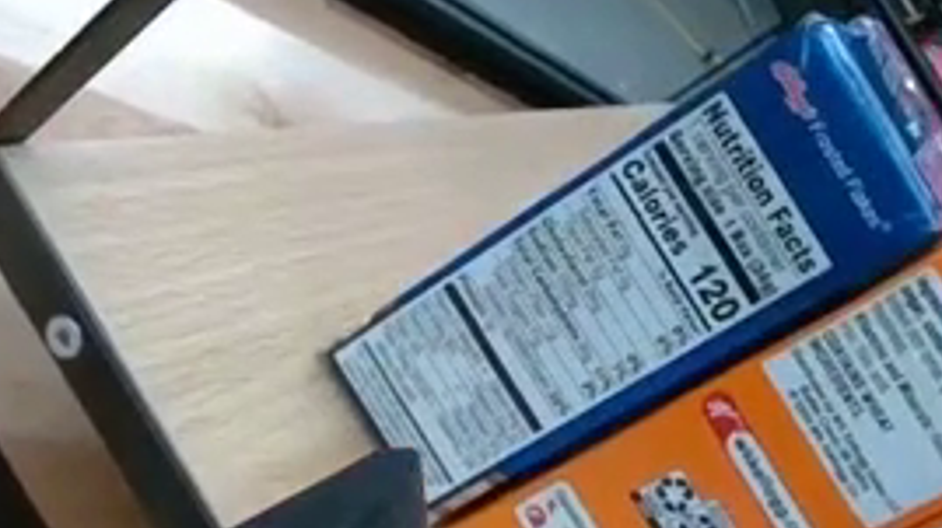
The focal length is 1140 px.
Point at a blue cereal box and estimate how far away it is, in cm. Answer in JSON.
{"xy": [768, 201], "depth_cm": 19.0}
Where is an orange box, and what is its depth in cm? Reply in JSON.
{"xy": [891, 410], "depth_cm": 19.4}
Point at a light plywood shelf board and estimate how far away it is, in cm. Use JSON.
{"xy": [239, 239], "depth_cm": 23.1}
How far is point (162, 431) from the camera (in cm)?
19.1
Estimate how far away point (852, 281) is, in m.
0.19
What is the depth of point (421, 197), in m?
0.30
